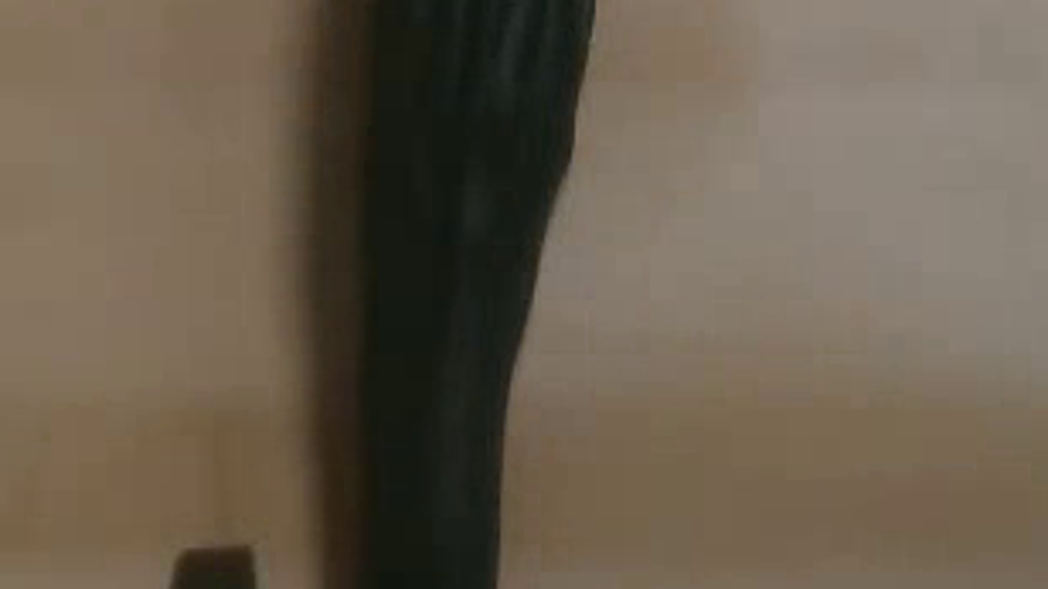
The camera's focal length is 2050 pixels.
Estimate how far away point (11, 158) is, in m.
0.312
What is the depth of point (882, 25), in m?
0.333
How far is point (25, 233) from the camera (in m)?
0.310
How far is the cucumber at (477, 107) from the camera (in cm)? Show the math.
True size ≈ 3.2 cm
Edge pixels: (365, 101), (575, 114)
Apparent size = √((575 − 365)² + (114 − 101)²) = 210 px
Depth = focal length × true size ÷ apparent size = 2050 × 3.2 ÷ 210 = 31.2 cm
